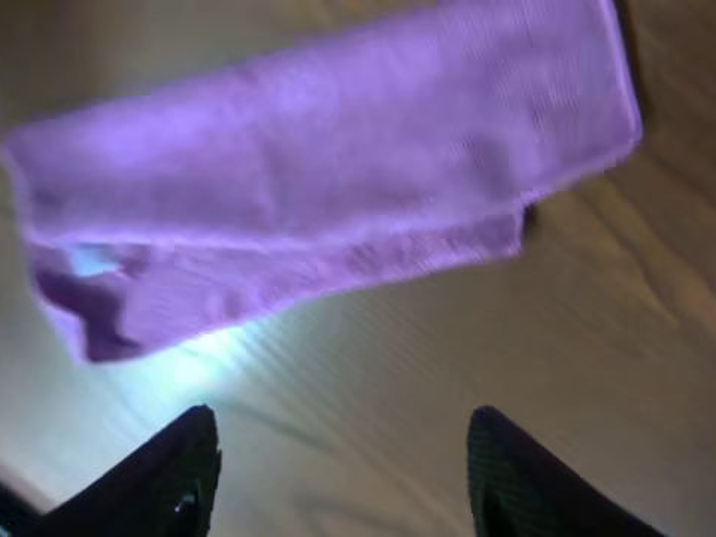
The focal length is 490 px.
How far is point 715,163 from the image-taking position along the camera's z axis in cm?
22.4

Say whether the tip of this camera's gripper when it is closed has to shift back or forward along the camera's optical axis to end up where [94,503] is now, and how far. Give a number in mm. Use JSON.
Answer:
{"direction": "back", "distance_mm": 36}

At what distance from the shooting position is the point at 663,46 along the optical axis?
21.5 cm

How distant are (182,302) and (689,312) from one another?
0.877 ft

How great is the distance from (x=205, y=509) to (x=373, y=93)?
198 millimetres

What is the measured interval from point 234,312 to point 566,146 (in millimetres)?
191

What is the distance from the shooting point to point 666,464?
0.266 meters

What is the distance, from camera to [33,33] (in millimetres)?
254

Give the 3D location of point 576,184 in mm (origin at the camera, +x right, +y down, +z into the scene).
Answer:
(104, -40, 235)

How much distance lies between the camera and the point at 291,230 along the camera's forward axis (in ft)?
0.828

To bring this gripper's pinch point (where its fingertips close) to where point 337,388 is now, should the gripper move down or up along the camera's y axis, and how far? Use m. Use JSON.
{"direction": "down", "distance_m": 0.036}

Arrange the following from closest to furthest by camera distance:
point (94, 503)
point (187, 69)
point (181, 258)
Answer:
point (94, 503) < point (187, 69) < point (181, 258)

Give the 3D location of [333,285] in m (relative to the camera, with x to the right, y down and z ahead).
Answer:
(-0.014, 0.009, 0.265)

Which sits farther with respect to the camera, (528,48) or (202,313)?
(202,313)

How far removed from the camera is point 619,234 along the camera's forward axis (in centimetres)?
23.8

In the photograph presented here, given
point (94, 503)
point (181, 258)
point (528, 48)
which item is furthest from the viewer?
point (181, 258)

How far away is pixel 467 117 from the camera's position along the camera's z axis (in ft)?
0.760

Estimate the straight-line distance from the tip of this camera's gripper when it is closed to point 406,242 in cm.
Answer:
16.8

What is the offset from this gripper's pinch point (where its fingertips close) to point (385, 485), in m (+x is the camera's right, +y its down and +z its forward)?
(0.021, 0.098, 0.201)

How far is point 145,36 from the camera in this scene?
246 millimetres

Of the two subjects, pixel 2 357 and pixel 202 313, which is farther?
pixel 2 357

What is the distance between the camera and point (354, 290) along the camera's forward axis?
10.44 inches

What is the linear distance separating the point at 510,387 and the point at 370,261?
4.05 inches

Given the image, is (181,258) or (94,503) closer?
(94,503)

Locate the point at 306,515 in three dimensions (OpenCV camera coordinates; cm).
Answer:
(-3.3, 16.0, 31.1)

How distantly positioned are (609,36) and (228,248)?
0.672 feet

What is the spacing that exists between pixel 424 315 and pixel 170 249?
0.147 m
